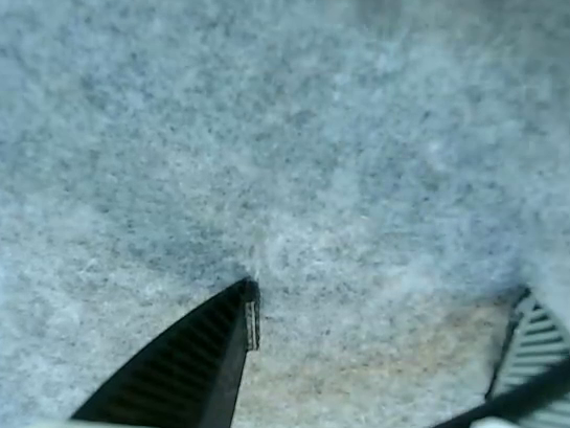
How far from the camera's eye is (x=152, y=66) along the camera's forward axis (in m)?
0.088

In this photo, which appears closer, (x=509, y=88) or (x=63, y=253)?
(x=509, y=88)

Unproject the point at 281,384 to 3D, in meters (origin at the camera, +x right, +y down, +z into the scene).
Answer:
(-0.001, 0.050, 0.136)

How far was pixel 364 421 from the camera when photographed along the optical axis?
145mm

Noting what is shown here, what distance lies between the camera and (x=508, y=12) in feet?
0.266

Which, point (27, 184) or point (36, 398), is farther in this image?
point (36, 398)

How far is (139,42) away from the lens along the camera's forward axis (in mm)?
86

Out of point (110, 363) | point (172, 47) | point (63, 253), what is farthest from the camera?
point (110, 363)

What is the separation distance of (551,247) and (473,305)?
0.074ft

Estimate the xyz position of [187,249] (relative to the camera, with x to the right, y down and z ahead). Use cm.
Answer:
(-2.3, 0.8, 11.1)

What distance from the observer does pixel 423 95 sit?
0.293 feet

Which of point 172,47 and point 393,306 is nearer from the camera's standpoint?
point 172,47

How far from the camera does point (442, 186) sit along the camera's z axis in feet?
0.327

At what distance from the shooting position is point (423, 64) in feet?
0.283

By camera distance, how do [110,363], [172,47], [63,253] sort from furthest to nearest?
[110,363]
[63,253]
[172,47]

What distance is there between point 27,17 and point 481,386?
14.1 centimetres

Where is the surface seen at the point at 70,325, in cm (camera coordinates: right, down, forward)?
(-5.8, 3.0, 12.7)

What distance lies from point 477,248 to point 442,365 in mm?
40

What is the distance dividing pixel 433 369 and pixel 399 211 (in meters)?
0.054

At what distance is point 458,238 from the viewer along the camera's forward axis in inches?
4.20

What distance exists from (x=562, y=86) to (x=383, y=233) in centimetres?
4.4

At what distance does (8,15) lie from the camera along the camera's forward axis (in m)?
0.084

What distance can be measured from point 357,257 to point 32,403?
0.369ft
